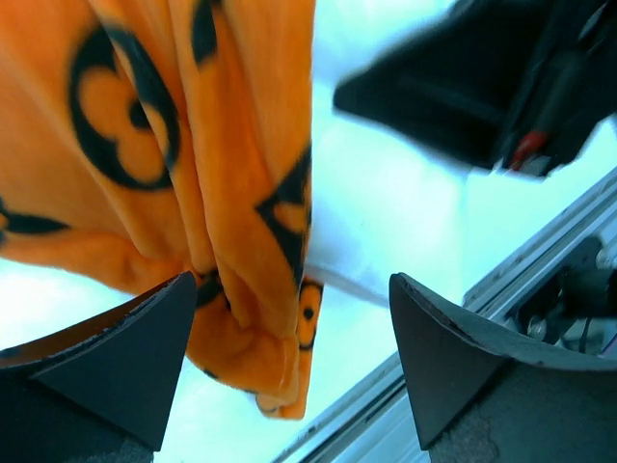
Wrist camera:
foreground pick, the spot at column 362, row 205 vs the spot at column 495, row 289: spot at column 362, row 205
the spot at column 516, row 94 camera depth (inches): 5.4
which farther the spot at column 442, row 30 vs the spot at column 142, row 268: spot at column 142, row 268
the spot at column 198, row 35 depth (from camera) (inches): 5.4
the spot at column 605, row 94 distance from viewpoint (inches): 4.8
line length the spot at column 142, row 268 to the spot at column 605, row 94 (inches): 8.0
